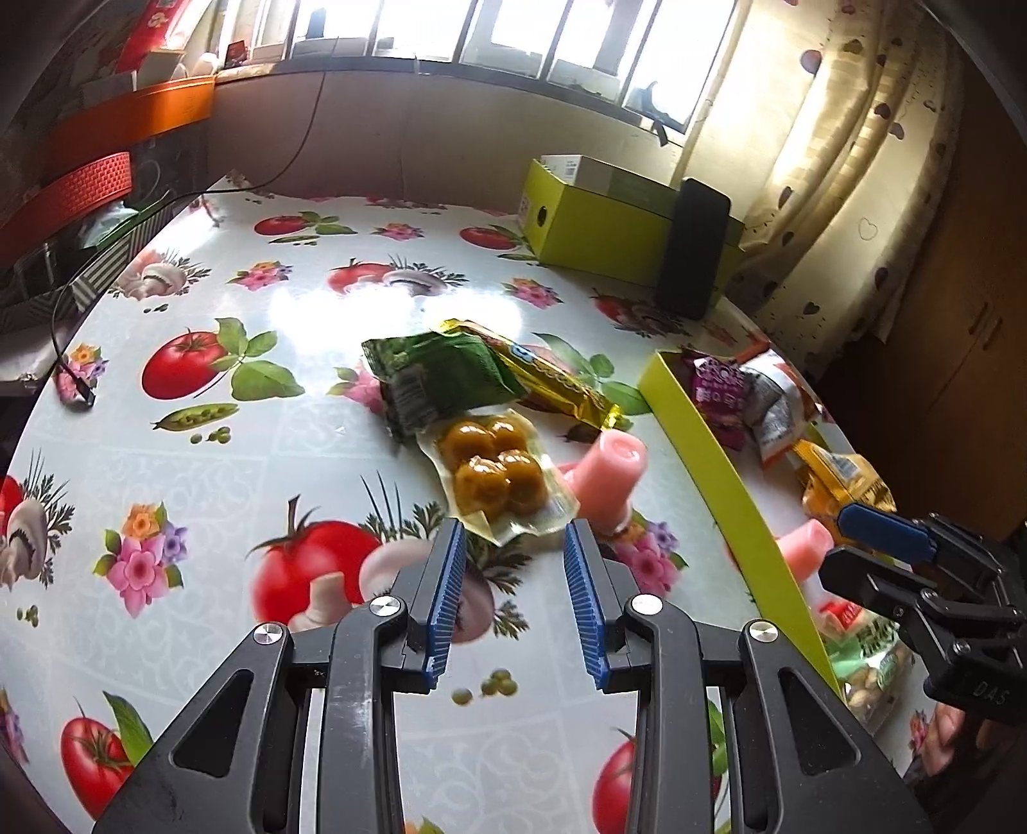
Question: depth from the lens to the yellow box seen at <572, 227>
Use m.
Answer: 0.378 meters

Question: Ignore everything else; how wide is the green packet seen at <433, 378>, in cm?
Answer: 6.2 centimeters

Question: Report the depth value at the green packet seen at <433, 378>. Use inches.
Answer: 7.9 inches

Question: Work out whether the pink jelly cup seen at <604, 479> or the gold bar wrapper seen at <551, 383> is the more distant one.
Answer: the gold bar wrapper

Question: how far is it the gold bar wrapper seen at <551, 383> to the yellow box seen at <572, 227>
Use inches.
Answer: 9.5 inches

